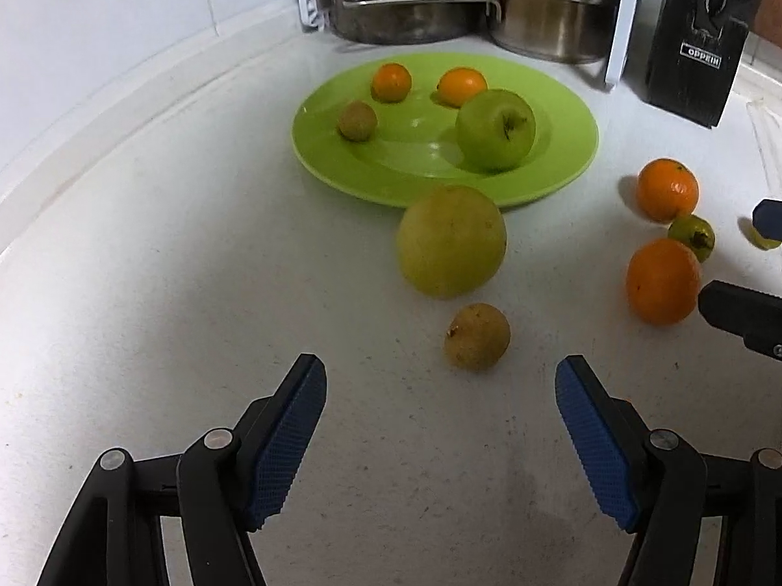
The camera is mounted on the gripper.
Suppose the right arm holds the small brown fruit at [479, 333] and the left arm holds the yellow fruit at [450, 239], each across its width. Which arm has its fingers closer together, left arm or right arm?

Right arm

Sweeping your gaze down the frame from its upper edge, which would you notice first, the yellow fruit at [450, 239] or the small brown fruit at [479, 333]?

The yellow fruit

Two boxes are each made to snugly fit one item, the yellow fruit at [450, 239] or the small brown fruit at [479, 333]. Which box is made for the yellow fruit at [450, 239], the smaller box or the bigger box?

The bigger box

